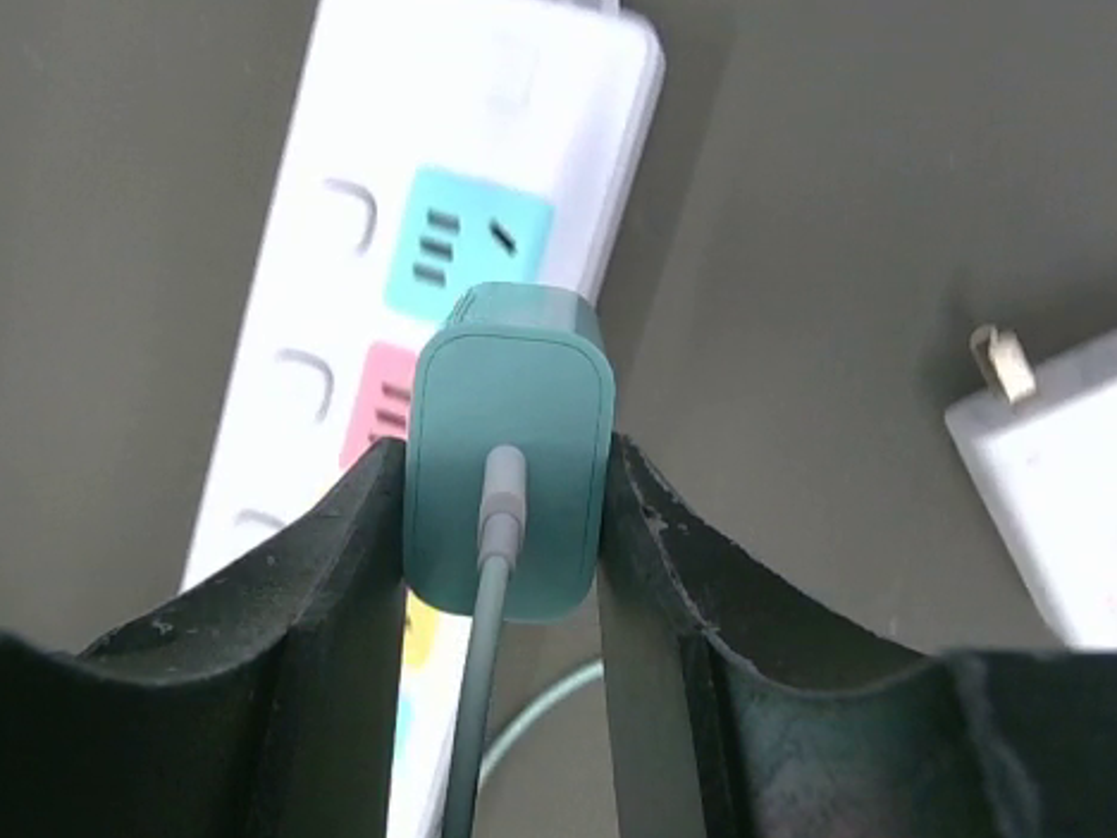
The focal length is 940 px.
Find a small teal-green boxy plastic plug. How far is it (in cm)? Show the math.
Pixel: (516, 373)
Opposite edges: (410, 441), (607, 462)
Span in pixels = √((607 − 410)² + (462 − 441)²) = 198 px
Physical span ≈ 2.7 cm
Distance = focal length × physical span / span in pixels = 940 × 2.7 / 198 = 12.8 cm
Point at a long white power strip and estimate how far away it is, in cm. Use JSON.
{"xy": [473, 111], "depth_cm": 20.9}
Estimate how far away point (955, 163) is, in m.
0.221
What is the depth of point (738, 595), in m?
0.085
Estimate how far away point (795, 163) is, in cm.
22.6
